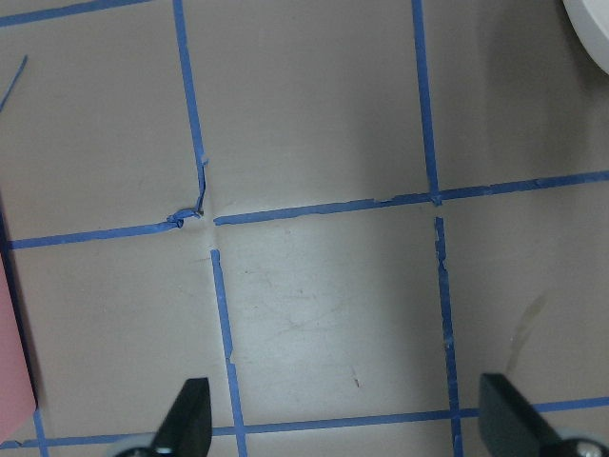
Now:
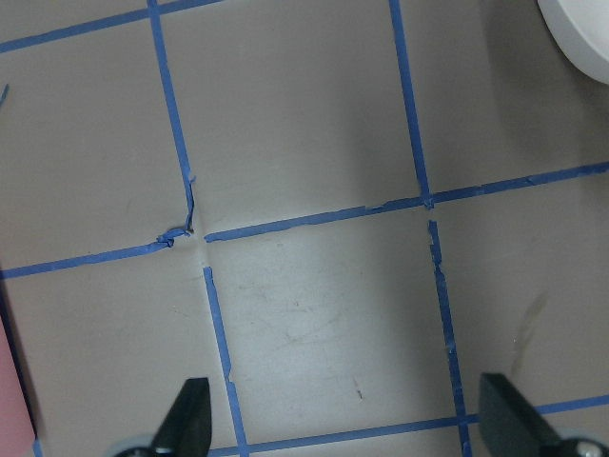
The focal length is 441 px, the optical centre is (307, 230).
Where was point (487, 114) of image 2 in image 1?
[501, 115]
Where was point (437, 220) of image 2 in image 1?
[444, 217]
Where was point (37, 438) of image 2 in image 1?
[38, 407]
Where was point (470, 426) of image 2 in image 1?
[463, 420]
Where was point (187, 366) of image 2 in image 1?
[190, 346]
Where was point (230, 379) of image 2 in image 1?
[231, 361]
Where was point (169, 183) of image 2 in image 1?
[182, 164]
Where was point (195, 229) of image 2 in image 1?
[205, 212]
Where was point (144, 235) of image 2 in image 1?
[154, 214]
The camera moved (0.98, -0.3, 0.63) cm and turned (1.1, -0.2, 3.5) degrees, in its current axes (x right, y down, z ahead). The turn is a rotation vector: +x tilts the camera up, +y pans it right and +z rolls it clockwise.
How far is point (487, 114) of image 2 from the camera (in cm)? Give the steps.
Same point in image 1: (501, 115)
Lens distortion: small
Corrected for the turn = (501, 115) rotated by (-1.1, 0.2, -3.5) degrees = (495, 112)
Shift in x = 495 - 487 = 8 px, too small to triangulate
Estimated depth ≈ 43.6 cm
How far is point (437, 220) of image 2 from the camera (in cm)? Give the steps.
Same point in image 1: (444, 217)
Lens distortion: small
Corrected for the turn = (444, 217) rotated by (-1.1, 0.2, -3.5) degrees = (445, 217)
Shift in x = 445 - 437 = 8 px, too small to triangulate
Estimated depth ≈ 44.9 cm
